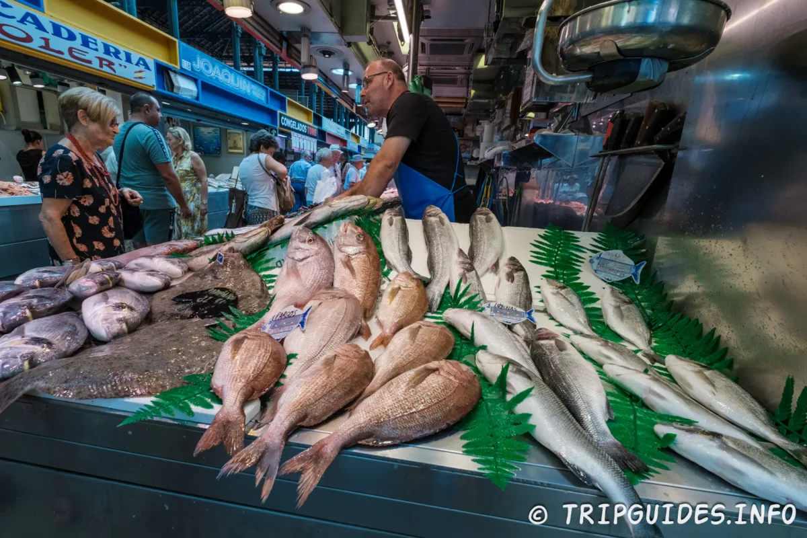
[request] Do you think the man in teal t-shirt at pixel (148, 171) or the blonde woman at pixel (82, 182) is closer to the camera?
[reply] the blonde woman
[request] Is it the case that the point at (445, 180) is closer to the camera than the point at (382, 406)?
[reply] no
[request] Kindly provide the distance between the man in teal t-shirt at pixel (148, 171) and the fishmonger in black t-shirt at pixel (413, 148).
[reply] 5.8 ft
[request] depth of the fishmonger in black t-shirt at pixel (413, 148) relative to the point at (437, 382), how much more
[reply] 3.5 ft
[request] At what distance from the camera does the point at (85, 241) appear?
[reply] 6.7 ft
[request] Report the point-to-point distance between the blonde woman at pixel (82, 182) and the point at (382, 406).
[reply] 6.1 ft
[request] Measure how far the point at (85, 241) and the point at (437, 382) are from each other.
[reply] 6.3 ft
